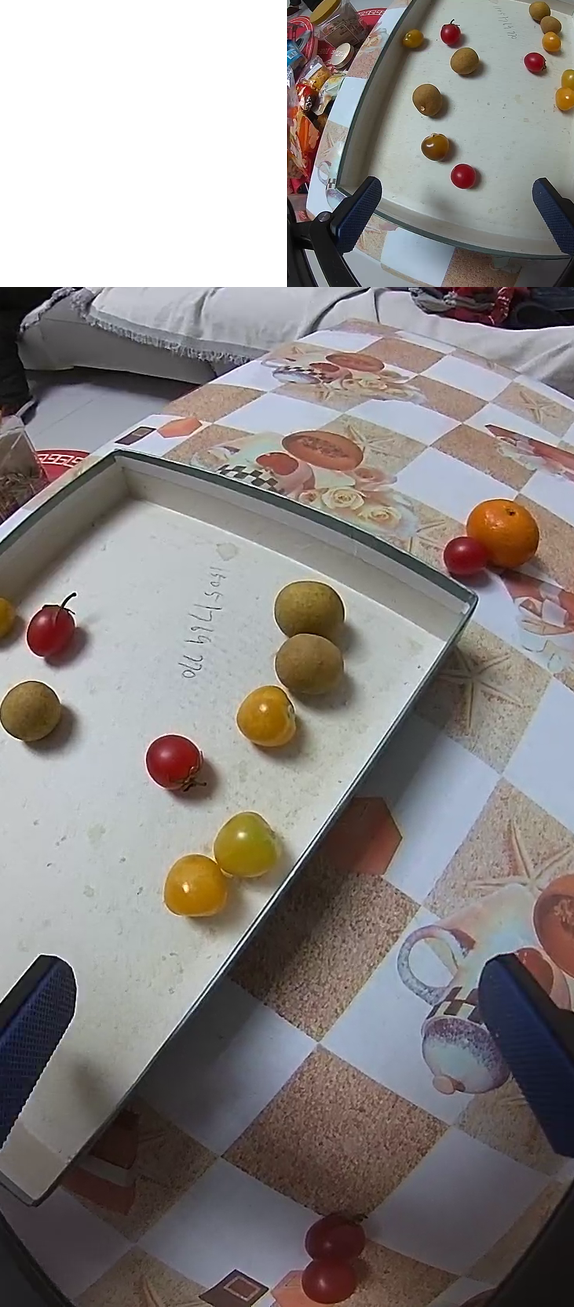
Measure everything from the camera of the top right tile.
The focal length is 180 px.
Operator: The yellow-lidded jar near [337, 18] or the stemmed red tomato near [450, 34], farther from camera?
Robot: yellow-lidded jar
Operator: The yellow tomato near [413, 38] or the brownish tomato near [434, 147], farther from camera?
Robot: yellow tomato
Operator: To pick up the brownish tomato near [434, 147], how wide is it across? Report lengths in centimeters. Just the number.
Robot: 2.2
